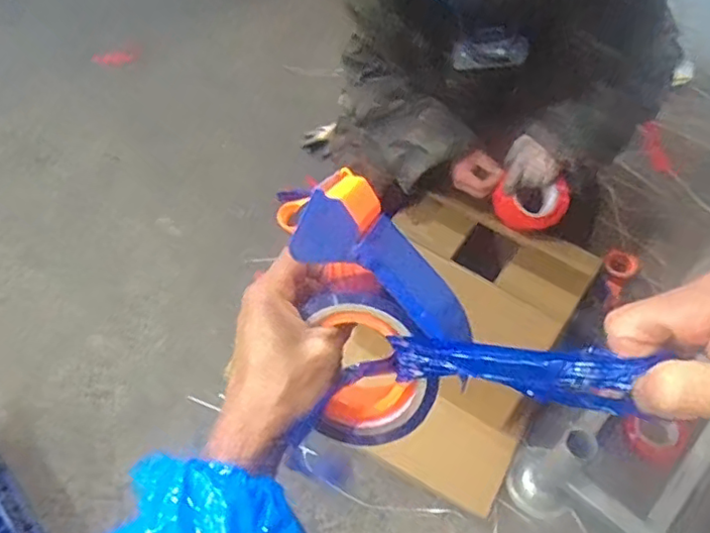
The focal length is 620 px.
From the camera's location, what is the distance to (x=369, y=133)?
110.7cm

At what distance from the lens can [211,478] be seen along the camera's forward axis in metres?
0.313

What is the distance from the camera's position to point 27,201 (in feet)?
5.178

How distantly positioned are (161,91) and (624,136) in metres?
1.193

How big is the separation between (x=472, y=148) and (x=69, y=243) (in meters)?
1.049

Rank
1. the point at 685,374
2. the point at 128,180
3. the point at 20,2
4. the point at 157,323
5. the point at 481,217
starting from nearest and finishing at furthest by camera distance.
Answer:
the point at 685,374 < the point at 481,217 < the point at 157,323 < the point at 128,180 < the point at 20,2

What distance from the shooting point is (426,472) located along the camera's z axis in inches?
47.83

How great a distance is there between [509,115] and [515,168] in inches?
4.22

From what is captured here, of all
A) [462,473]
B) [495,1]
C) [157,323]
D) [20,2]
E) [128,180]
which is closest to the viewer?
[495,1]

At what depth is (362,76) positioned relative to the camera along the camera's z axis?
1.094 meters

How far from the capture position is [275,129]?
1579 mm

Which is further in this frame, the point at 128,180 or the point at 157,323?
the point at 128,180

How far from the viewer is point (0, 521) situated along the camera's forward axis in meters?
1.063

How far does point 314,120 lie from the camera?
1580 mm

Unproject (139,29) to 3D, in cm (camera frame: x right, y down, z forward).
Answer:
(-61.4, -67.4, 176.4)

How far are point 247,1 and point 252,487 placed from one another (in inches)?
79.26

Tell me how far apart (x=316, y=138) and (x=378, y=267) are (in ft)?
4.173

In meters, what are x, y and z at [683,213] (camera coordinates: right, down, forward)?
(0.802, -0.129, 1.512)

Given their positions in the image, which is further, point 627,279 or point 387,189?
point 627,279

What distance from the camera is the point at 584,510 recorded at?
3.755 ft

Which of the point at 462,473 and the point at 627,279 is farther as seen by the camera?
the point at 627,279

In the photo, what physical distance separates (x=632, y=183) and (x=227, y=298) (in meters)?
1.052

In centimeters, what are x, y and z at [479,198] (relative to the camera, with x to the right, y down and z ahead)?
(20.9, -11.4, 103.9)
